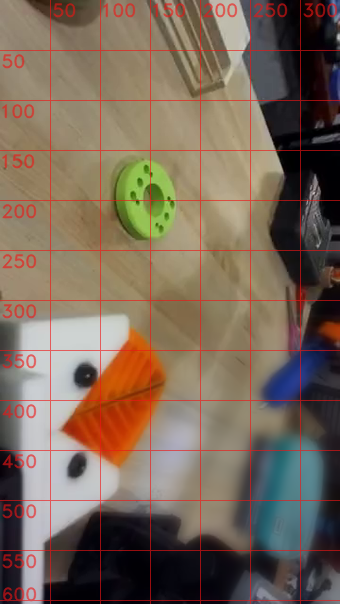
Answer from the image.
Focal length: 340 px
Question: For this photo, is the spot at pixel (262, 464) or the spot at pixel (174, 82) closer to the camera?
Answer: the spot at pixel (174, 82)

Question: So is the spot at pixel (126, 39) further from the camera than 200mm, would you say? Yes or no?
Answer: yes

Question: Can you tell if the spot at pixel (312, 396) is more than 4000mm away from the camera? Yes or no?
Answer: no

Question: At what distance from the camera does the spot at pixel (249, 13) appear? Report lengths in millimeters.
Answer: about 1252mm

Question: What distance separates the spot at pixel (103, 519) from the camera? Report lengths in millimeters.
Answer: about 392mm

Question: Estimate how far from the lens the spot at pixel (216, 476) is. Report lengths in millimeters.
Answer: about 633mm

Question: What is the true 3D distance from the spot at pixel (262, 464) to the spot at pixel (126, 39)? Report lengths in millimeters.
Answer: about 774mm

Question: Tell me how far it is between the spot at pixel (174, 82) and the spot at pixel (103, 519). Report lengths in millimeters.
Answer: about 539mm

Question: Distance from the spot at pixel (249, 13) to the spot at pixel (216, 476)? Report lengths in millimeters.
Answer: about 1515mm

